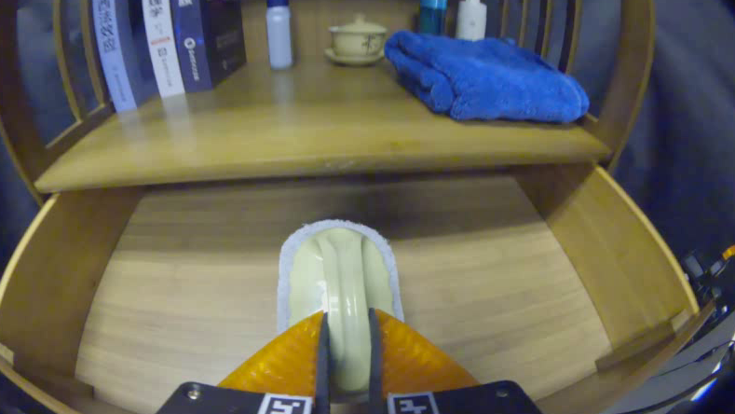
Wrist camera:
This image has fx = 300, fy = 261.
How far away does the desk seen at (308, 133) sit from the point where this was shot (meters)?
0.207
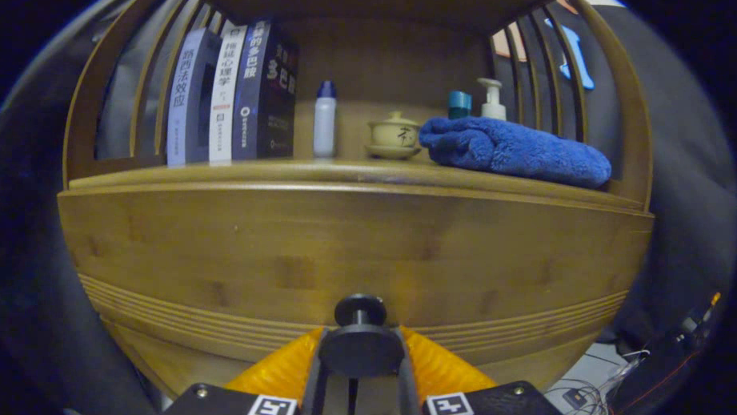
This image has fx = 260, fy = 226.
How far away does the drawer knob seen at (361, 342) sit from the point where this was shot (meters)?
0.095
